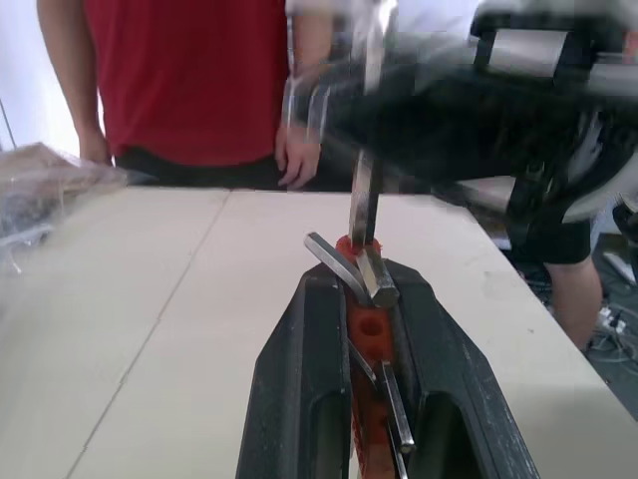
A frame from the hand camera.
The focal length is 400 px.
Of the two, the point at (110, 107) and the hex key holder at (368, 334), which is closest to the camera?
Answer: hex key holder at (368, 334)
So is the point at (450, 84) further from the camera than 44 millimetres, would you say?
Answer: yep
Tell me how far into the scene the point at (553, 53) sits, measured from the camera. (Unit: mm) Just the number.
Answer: 98
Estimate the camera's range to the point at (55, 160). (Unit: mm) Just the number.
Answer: 666
